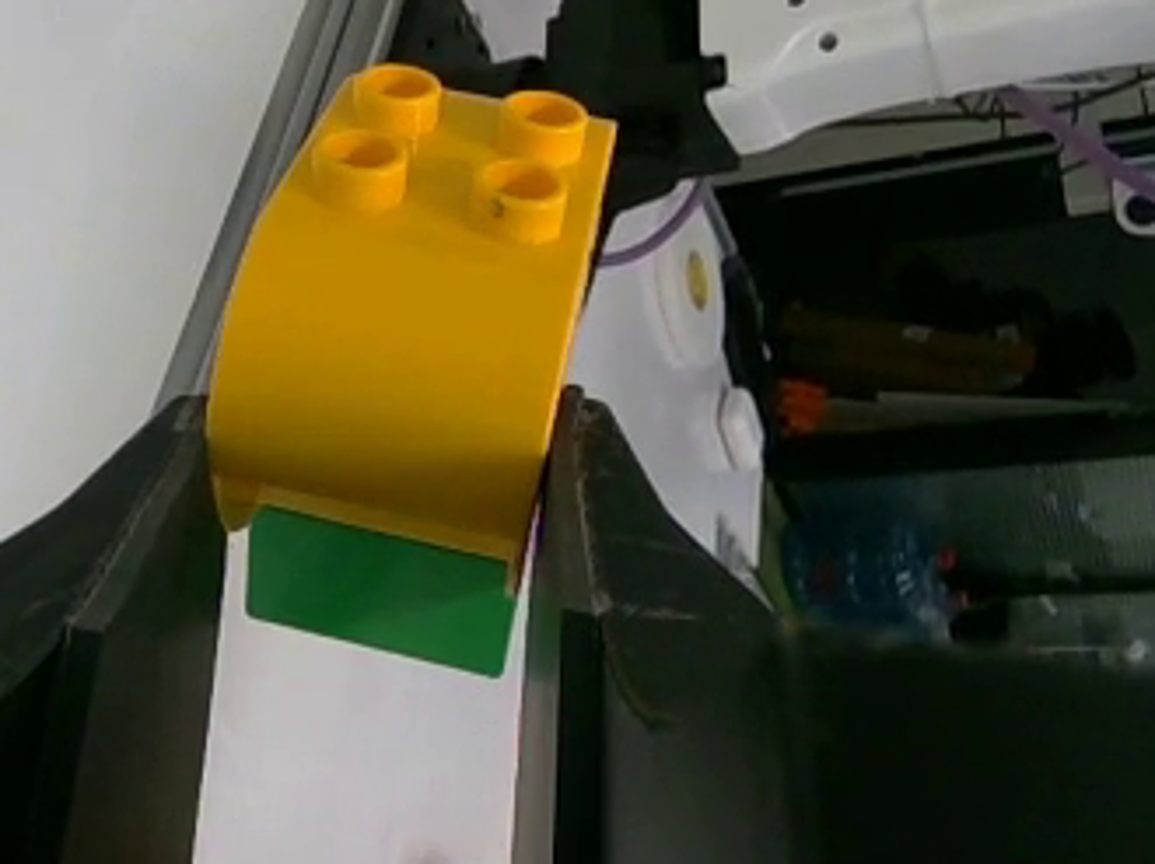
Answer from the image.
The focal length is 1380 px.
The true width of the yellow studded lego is 3.1 centimetres.
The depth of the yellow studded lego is 12.7 centimetres.
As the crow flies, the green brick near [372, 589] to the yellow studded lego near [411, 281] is 3.3 centimetres.
